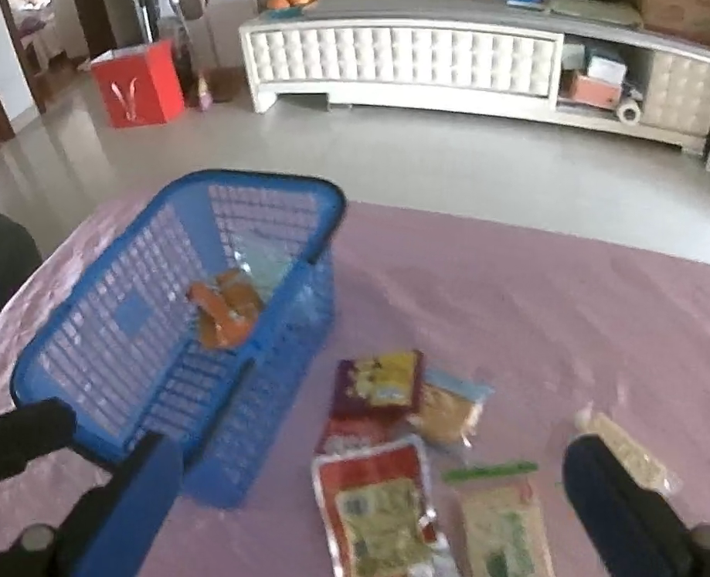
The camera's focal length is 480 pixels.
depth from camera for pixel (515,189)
I'd say 121.6 centimetres.
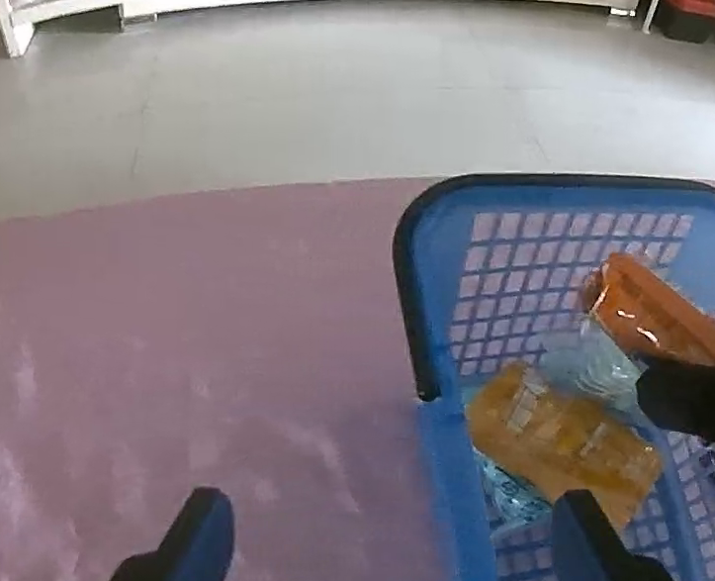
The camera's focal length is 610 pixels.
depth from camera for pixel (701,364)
I'd say 12.5 centimetres.
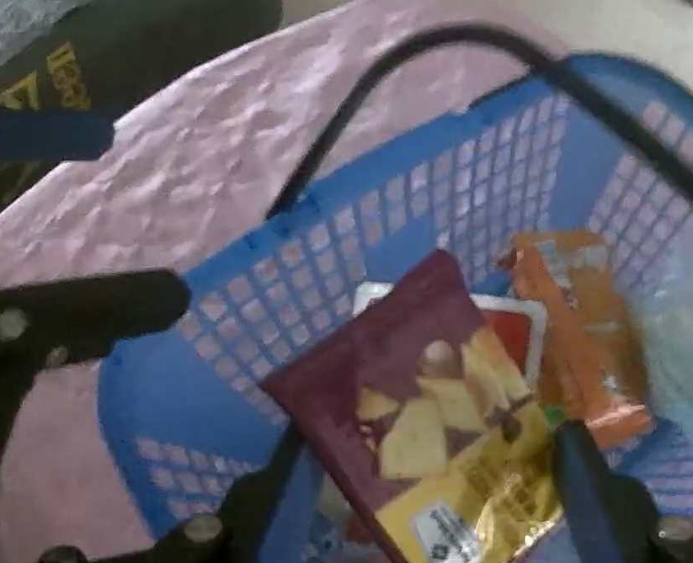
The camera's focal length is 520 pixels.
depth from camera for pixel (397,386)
I'd say 11.3 centimetres.
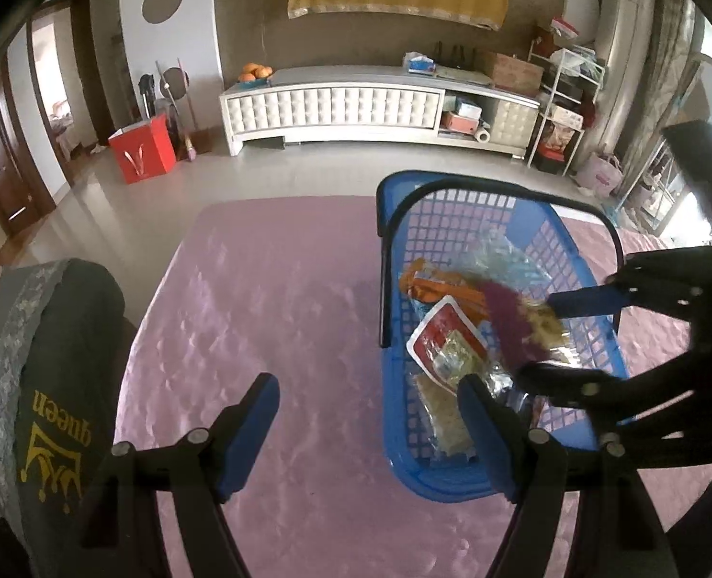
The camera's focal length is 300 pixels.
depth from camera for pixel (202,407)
I'd say 23.2 centimetres.
